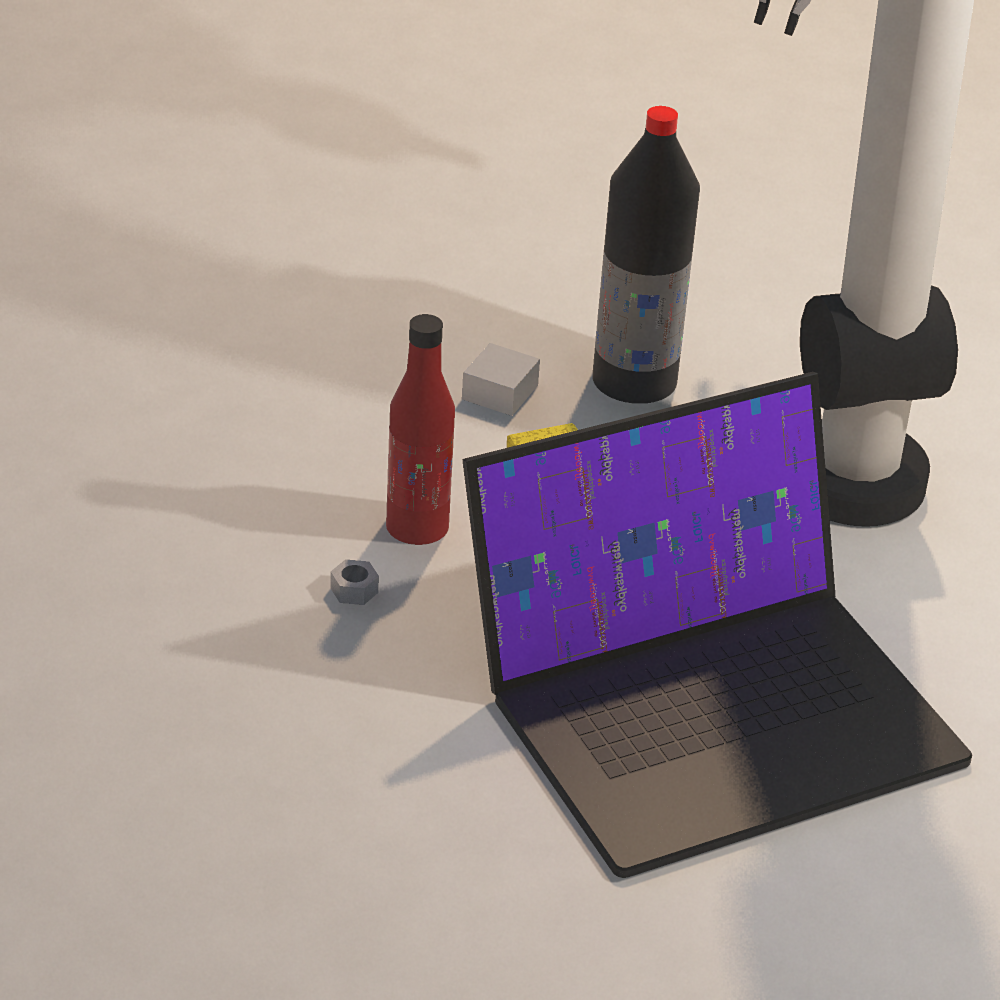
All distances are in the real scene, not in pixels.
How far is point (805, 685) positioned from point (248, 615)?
50.4cm

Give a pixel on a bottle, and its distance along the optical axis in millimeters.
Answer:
[421,441], 2349 millimeters

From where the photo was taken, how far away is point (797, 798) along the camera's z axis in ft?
7.108

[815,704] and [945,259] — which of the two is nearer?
[815,704]

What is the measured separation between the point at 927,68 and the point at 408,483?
598 millimetres

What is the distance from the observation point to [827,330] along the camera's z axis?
239.5cm

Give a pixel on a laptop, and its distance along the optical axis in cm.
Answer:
(688,628), 231.9 cm

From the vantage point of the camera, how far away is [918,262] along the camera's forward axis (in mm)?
2342

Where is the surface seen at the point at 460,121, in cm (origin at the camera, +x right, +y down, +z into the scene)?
(-4.7, -44.8, 305.3)

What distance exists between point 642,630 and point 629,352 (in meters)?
0.390

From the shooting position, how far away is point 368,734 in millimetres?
2217

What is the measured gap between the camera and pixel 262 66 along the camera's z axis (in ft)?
10.277

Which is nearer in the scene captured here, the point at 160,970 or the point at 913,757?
the point at 160,970

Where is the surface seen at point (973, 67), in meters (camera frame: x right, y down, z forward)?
(0.593, -0.542, 3.227)

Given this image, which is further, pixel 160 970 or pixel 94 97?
pixel 94 97

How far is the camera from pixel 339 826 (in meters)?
2.129

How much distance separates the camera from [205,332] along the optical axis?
105.54 inches

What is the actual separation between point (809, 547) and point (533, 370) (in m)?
0.397

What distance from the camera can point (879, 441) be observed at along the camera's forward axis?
245.2cm
